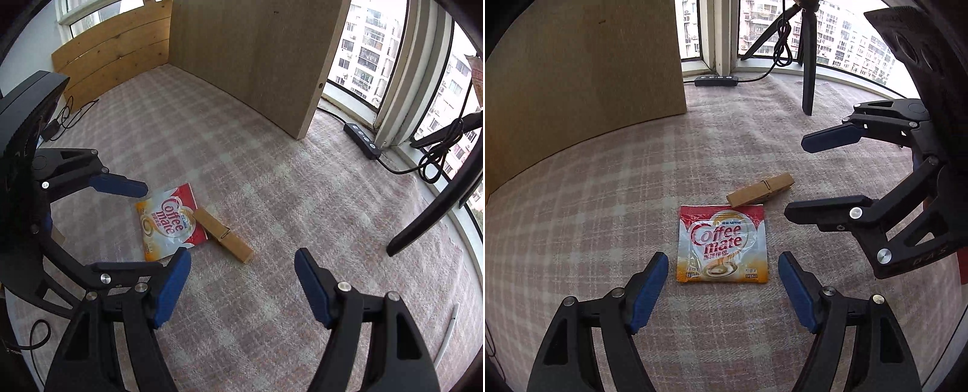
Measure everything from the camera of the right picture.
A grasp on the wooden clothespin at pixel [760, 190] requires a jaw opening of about 0.015m.
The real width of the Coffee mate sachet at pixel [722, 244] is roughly 0.062m.
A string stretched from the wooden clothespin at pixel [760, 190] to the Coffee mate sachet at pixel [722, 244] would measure 0.050m.
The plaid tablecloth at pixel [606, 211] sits 0.144m from the camera.
